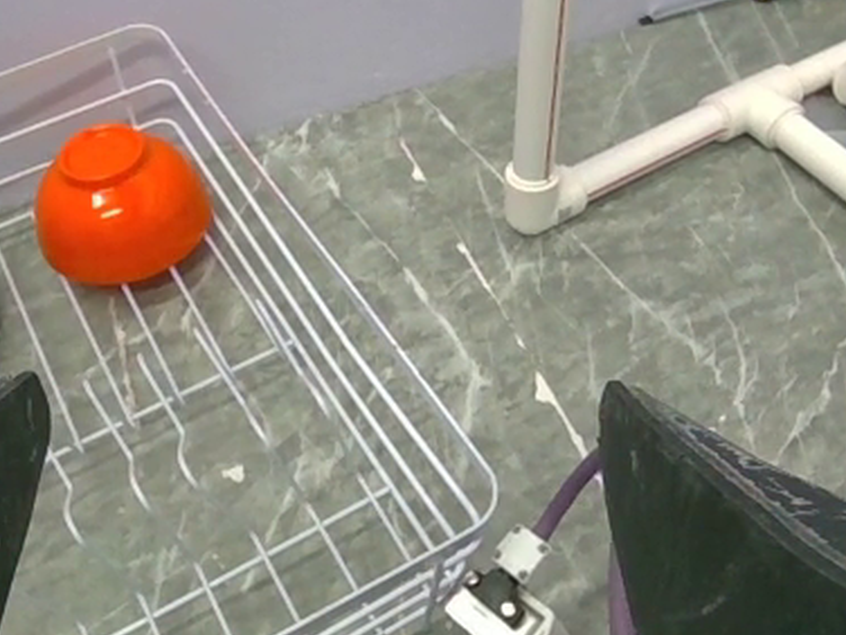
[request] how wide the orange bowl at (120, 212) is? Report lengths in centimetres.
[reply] 9.9
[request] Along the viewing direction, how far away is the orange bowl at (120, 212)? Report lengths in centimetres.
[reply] 56.9
